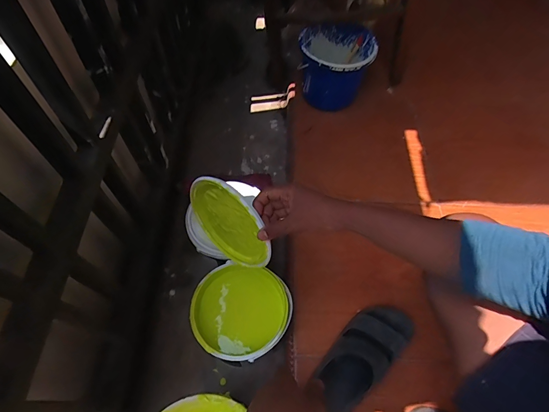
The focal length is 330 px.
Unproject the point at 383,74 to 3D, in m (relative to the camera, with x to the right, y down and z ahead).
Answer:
(0.393, -0.473, 1.191)

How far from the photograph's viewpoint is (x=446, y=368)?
0.708 meters

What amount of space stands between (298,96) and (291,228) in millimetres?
832

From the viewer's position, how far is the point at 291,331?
74.2cm

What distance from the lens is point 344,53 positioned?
1.137 m

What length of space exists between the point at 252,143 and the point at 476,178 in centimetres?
87.9

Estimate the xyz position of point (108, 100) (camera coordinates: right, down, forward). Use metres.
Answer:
(-0.287, -0.182, 0.573)

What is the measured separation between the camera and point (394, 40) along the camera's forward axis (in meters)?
1.090

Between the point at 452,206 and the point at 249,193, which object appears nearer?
the point at 249,193

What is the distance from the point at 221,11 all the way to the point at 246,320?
1392 millimetres

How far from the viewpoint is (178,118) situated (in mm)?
953

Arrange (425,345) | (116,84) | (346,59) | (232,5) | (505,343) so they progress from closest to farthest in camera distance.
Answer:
1. (505,343)
2. (116,84)
3. (425,345)
4. (346,59)
5. (232,5)

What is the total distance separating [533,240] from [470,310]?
15.3 cm

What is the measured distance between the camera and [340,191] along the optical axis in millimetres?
1037

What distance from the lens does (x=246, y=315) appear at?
64.6 cm

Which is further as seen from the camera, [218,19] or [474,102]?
[218,19]

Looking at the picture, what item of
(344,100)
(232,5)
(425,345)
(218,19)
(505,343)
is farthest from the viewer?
(232,5)

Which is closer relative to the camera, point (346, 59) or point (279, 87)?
point (346, 59)

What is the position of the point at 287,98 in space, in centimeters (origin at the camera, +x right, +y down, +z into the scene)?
(4.9, -39.3, 120.7)

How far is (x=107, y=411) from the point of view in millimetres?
592

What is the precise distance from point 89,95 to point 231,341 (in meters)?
0.519

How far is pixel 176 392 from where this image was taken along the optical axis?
0.714 meters

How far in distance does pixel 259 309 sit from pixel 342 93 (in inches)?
27.20
